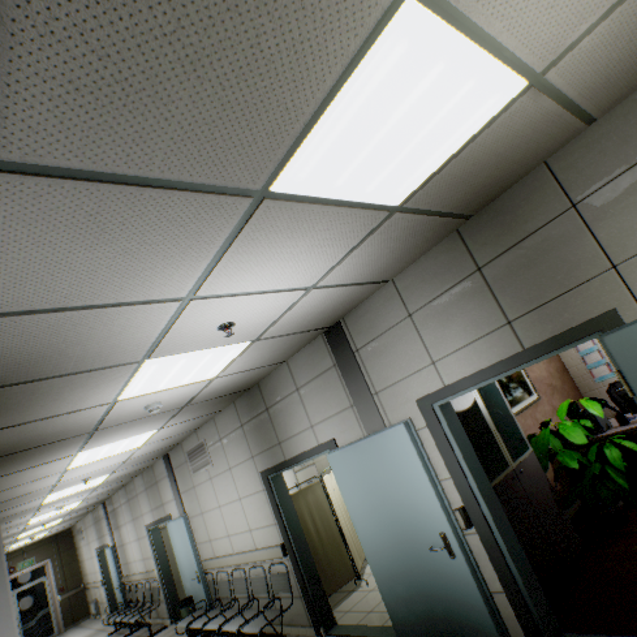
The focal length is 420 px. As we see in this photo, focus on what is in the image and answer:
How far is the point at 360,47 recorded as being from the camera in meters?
1.40

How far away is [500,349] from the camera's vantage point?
3201mm

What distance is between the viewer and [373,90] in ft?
5.20

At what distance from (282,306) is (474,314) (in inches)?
62.4

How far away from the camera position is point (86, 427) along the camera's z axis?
4.54 metres

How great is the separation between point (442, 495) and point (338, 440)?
1.49 m

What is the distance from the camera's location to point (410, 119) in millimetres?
1827

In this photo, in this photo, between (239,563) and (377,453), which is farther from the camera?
(239,563)

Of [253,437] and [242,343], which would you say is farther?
[253,437]

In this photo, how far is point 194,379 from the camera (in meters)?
4.46

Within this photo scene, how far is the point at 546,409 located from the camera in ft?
20.6

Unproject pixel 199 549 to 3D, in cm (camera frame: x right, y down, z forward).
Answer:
(-219, 435, 819)

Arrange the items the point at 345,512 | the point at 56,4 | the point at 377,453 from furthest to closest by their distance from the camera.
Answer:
the point at 345,512, the point at 377,453, the point at 56,4

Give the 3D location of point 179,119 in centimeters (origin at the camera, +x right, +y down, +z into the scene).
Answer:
(-45, -66, 141)

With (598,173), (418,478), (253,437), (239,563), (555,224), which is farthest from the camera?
(239,563)

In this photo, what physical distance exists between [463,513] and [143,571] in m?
10.4

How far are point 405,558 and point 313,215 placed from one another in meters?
3.49

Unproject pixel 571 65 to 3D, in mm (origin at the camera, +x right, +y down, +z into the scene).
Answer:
(1219, -1217, 1881)

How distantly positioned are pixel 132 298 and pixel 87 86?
4.49 feet

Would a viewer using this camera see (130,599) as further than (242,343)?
Yes

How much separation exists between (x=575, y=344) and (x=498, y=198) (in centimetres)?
122

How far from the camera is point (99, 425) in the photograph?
469 centimetres

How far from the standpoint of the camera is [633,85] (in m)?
2.26
